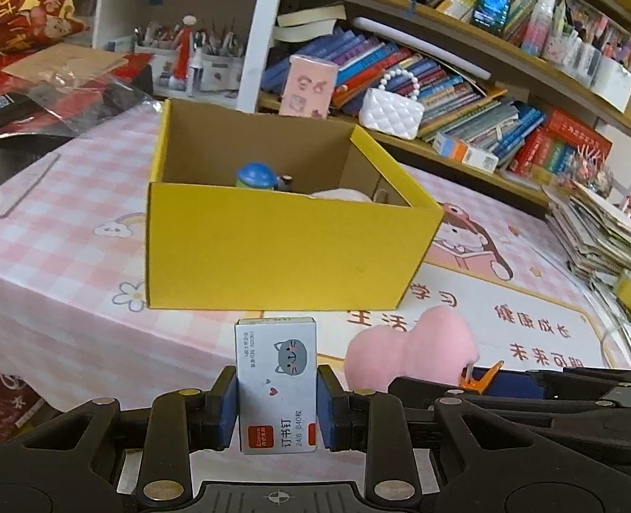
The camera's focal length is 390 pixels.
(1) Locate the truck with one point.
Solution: I don't see any truck in this image.
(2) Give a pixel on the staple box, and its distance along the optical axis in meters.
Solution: (277, 383), 0.135 m
